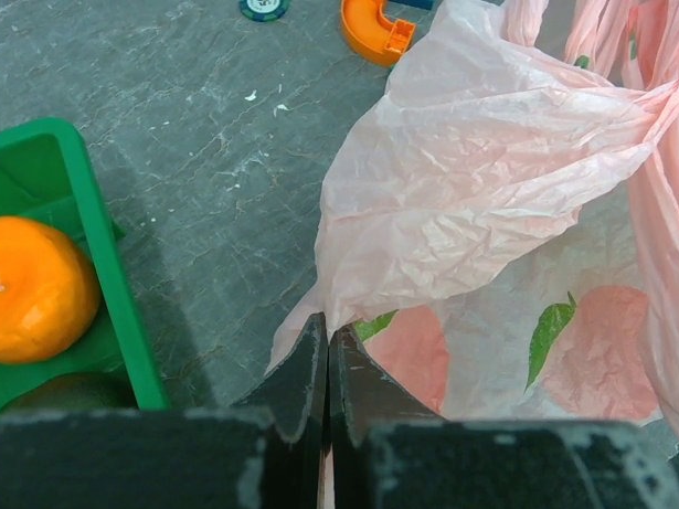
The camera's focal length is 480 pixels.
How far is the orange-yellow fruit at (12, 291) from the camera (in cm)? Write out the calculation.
Physical size ~ 7.8 cm
Opposite edges: (12, 216), (12, 363)
Apparent size = 363 - 216 = 147 px
Distance from the camera = focal length * physical size / apparent size = 480 * 7.8 / 147 = 25.5 cm
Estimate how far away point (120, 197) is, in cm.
32.5
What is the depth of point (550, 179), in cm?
11.6
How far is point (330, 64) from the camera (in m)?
0.369
